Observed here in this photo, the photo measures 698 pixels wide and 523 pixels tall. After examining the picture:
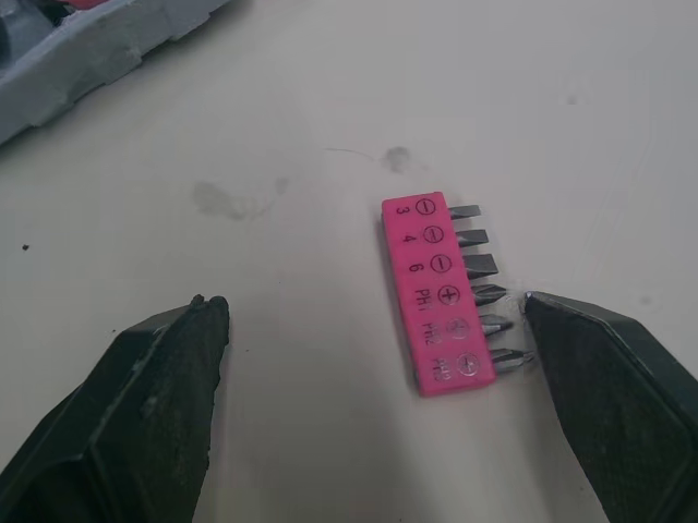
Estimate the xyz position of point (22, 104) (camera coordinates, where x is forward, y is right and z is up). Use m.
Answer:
(0.121, -0.093, 0.046)

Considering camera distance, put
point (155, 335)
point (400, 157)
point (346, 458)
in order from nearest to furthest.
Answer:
point (155, 335) < point (346, 458) < point (400, 157)

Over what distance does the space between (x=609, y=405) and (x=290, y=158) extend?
95 millimetres

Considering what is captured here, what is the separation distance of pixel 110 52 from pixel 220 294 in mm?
84

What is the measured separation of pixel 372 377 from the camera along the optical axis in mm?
96

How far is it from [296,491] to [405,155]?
8.6 centimetres

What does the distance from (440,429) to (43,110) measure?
142mm

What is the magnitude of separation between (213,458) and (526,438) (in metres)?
0.07

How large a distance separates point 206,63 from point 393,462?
0.13 meters

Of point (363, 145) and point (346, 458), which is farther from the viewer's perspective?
point (363, 145)

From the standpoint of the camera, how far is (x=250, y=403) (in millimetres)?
96

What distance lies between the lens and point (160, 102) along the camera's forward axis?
0.13 m

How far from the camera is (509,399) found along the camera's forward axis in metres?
0.09

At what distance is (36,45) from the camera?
11.6 centimetres

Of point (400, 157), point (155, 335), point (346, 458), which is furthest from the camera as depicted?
point (400, 157)

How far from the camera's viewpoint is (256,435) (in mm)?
93

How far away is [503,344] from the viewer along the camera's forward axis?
0.318ft

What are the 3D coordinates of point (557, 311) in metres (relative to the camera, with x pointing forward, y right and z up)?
(0.082, 0.040, -0.009)

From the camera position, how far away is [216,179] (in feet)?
0.40

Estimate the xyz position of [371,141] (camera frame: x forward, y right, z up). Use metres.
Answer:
(0.120, 0.006, 0.035)

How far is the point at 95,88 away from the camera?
135 mm

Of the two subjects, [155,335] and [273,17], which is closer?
[155,335]

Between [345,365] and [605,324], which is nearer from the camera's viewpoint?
[605,324]
